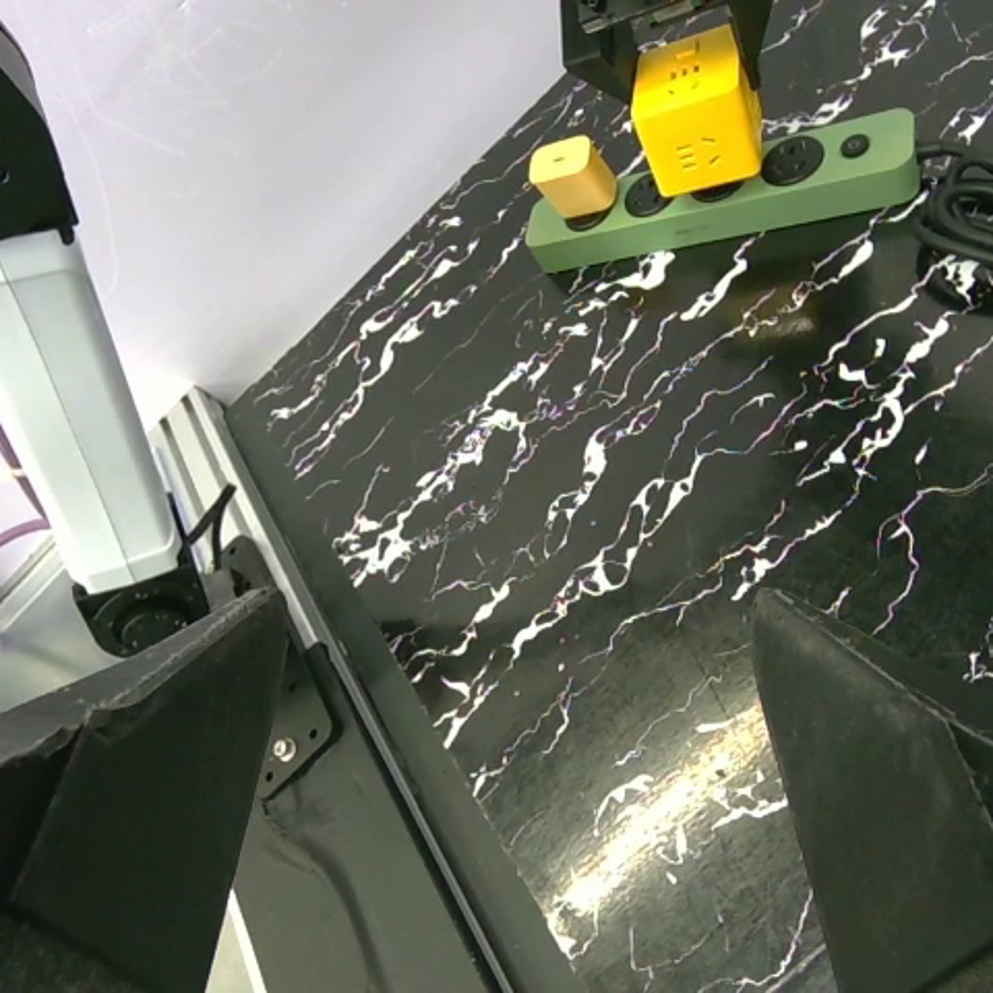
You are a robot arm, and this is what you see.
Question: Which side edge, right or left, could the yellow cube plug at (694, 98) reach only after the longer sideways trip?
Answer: Left

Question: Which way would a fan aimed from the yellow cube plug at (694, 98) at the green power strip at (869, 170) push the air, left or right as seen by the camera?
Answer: Right

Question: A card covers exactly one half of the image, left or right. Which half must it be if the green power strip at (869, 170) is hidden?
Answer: Right

